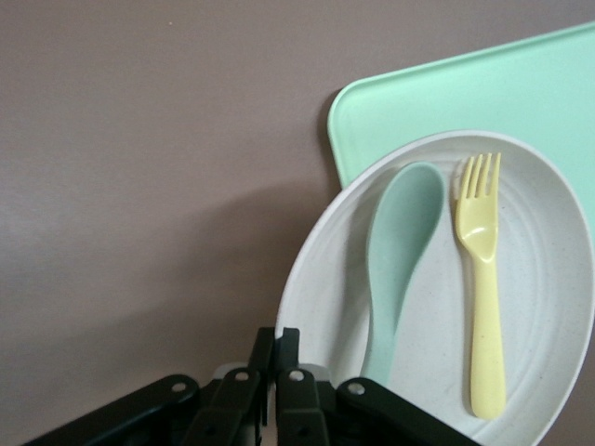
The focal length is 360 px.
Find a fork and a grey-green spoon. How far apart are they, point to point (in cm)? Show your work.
Fork: pixel (476, 218), depth: about 18.8 cm
Grey-green spoon: pixel (405, 218), depth: about 17.5 cm
Gap in the image plane: about 4.1 cm
Depth gap = 18.8 - 17.5 = 1.3 cm
Total distance = sqrt(gap in the image plane^2 + depth gap^2) = sqrt(4.1^2 + 1.3^2) = 4.3 cm
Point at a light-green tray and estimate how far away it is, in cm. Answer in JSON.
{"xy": [527, 90], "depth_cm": 31.8}
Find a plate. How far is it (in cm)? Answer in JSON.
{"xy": [544, 242], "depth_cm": 20.2}
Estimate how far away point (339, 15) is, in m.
0.27
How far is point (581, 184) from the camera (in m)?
0.34
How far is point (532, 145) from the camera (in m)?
0.33
